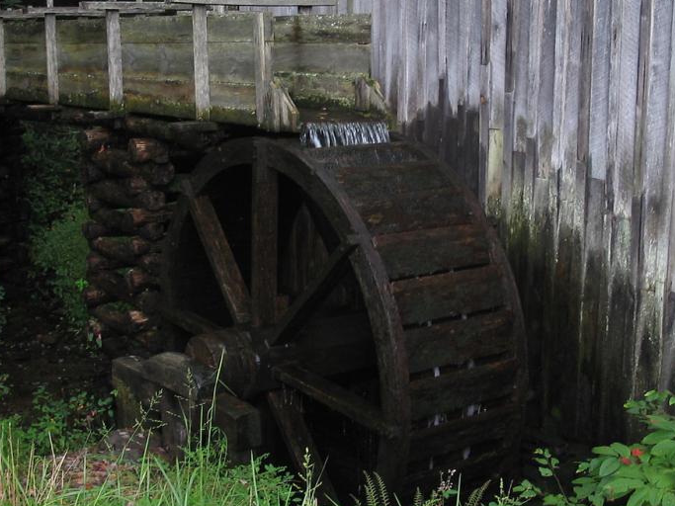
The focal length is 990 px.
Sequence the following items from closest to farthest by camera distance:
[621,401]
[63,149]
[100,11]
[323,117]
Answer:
[621,401] → [323,117] → [100,11] → [63,149]

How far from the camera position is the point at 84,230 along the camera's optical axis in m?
8.16

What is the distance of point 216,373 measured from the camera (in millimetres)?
6264

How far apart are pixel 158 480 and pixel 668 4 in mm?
3327

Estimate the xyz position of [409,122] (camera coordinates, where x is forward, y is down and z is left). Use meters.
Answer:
(6.62, -0.88, -0.48)

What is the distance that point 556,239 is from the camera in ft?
18.7

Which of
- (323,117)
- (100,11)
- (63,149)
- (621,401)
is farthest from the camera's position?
(63,149)

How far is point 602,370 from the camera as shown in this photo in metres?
5.49

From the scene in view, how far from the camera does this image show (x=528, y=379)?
576cm

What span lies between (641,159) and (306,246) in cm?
339

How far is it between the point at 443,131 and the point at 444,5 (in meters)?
0.80

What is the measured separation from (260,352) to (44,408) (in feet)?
8.94

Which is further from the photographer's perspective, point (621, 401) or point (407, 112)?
point (407, 112)

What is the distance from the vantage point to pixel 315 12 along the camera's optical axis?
7.39 meters

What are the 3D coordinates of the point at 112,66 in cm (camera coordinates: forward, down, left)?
(762, -144, 174)

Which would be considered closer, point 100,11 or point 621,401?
point 621,401

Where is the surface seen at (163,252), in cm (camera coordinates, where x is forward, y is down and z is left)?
(748, 0, 132)

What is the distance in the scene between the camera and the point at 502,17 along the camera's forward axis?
585 cm

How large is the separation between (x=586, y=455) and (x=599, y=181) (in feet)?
5.09

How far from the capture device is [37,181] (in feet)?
46.0

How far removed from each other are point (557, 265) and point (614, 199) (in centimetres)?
60

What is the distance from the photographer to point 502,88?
590 cm

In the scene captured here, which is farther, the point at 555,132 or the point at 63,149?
the point at 63,149
